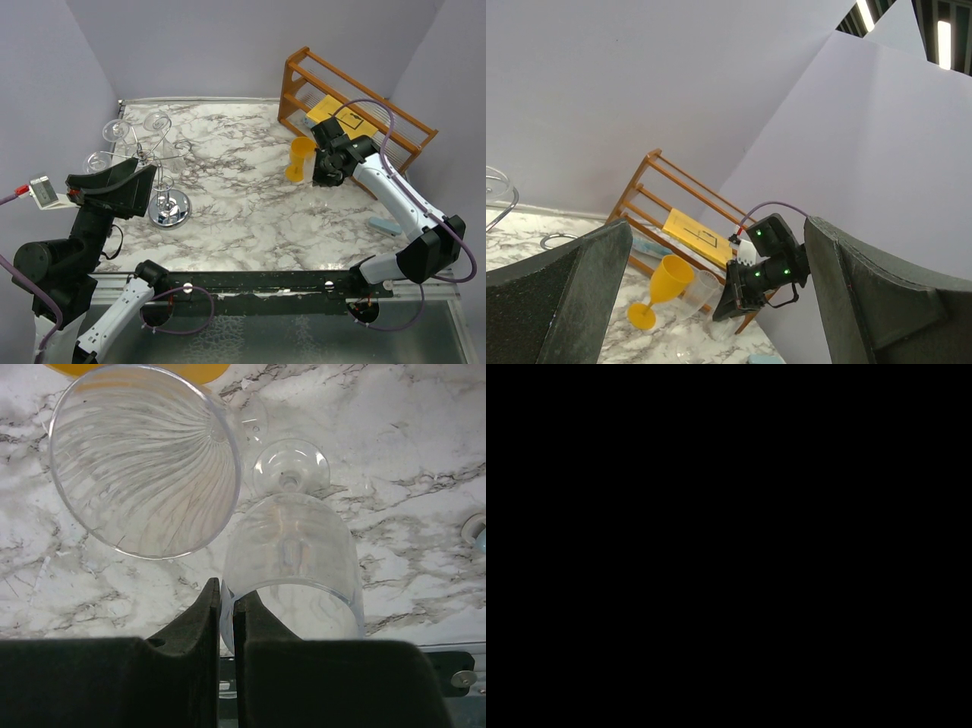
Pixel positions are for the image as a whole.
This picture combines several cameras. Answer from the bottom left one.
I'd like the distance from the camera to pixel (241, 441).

roughly 10.6 inches

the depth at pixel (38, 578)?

roughly 14.3 inches

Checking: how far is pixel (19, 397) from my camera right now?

roughly 10.7 inches

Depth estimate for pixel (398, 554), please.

roughly 12.1 inches

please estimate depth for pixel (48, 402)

roughly 10.6 inches

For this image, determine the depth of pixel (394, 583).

roughly 12.7 inches

